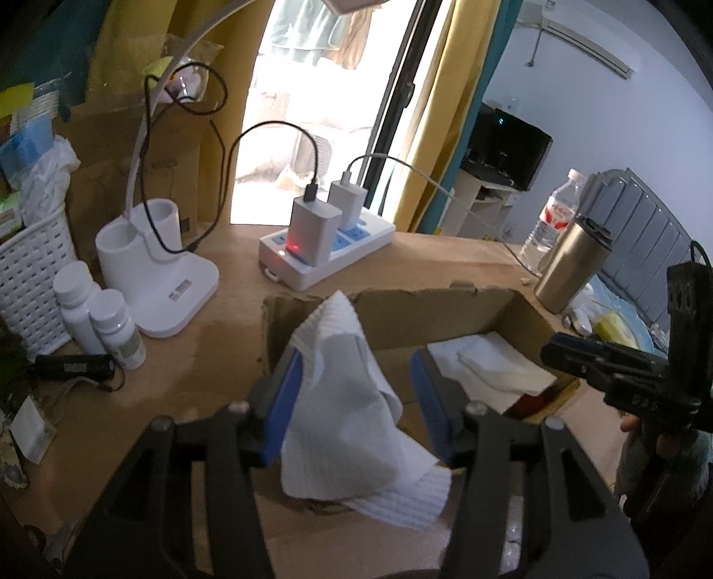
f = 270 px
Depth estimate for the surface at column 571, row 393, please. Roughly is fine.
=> About 16 centimetres.
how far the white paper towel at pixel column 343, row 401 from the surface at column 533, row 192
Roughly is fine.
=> Around 216 centimetres, point to point.
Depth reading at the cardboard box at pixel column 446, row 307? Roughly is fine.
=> It's about 23 centimetres away.
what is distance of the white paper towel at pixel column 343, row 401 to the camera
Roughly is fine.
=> Around 12 centimetres.
